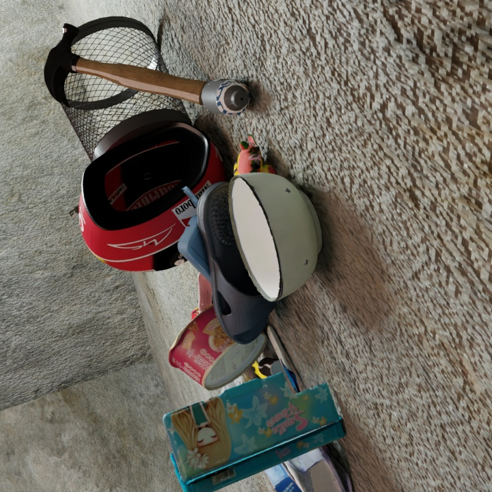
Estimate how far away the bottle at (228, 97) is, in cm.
81.0
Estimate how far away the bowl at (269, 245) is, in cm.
73.6
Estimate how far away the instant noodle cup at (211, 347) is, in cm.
107.1
